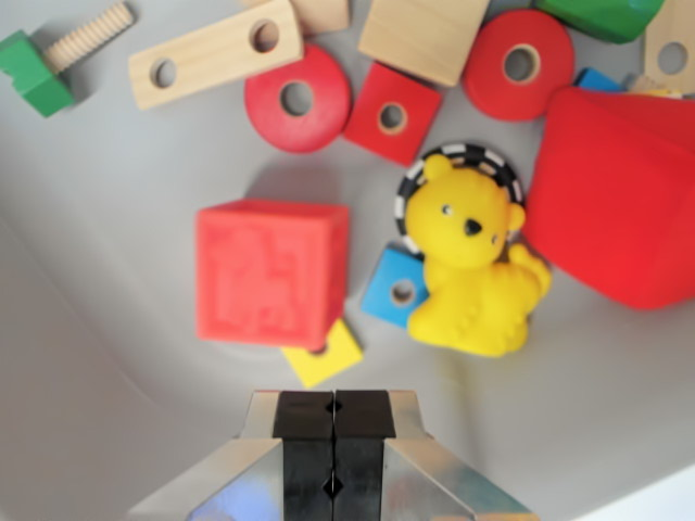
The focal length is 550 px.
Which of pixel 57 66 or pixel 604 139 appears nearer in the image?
pixel 604 139

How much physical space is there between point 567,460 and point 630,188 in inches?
4.69

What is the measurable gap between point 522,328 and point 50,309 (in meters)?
0.22

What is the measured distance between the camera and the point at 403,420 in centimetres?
10.2

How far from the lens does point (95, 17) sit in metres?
0.25

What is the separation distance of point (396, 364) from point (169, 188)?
0.483ft

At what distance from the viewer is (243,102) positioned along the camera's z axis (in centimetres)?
24.4

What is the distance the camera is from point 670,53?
0.25 meters

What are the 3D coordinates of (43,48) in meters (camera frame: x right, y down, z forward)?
(-0.142, -0.098, 0.253)

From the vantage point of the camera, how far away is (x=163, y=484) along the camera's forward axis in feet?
0.82

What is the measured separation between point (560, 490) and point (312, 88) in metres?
0.20

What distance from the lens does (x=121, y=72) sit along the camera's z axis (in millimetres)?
256

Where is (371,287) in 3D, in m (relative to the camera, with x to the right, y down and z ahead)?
(0.009, 0.013, 0.277)

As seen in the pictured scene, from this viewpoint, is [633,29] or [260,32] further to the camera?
[260,32]

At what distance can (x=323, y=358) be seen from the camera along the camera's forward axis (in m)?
0.29

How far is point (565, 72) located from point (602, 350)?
128 mm

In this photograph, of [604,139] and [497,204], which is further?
[497,204]

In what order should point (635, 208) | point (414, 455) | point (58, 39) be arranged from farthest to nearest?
point (58, 39)
point (635, 208)
point (414, 455)

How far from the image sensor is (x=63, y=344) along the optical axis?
0.25 meters

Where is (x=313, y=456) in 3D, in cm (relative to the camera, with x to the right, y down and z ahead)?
(-0.7, 3.4, 9.6)

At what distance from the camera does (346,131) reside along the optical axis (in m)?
0.25

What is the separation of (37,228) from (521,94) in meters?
0.23

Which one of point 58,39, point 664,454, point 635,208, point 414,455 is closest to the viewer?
point 414,455
